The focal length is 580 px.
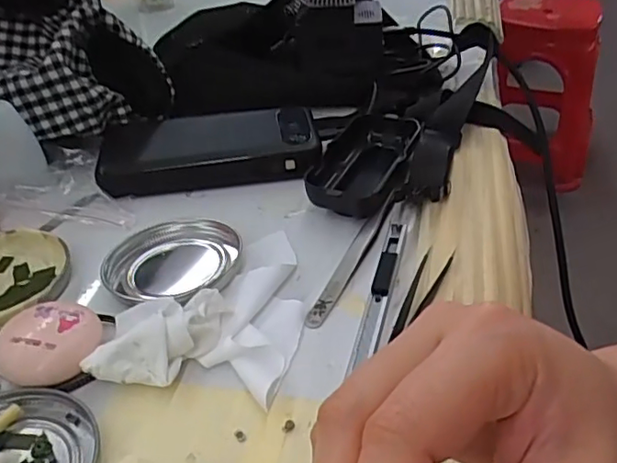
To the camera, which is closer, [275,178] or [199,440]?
[199,440]

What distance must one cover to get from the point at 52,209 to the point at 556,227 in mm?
386

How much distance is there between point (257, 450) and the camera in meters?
0.25

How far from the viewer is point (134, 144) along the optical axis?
17.04 inches

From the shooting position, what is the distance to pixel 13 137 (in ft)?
1.34

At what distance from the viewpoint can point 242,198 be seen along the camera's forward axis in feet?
1.34

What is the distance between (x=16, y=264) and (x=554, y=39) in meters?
1.65

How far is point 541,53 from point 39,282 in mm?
1638

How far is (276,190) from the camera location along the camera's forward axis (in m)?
0.41

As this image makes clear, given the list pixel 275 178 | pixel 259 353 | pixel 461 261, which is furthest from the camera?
pixel 275 178

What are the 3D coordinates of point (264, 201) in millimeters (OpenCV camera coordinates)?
(-29, -20, 402)

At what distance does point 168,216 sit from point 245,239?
0.207 feet

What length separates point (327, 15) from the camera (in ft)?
1.65

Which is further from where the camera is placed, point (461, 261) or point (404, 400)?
point (461, 261)

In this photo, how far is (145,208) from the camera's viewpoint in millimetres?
405

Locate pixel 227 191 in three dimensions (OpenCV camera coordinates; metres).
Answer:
(-0.057, -0.028, 0.417)

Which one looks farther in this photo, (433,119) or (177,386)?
(433,119)

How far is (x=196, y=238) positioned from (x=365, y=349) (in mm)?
140

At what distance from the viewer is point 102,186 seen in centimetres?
40.8

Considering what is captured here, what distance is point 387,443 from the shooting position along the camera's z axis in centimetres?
13.1

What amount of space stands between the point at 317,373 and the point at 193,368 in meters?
0.06

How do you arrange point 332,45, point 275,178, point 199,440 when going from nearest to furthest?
point 199,440 → point 275,178 → point 332,45

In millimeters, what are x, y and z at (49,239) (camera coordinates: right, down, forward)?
(-160, 6, 366)
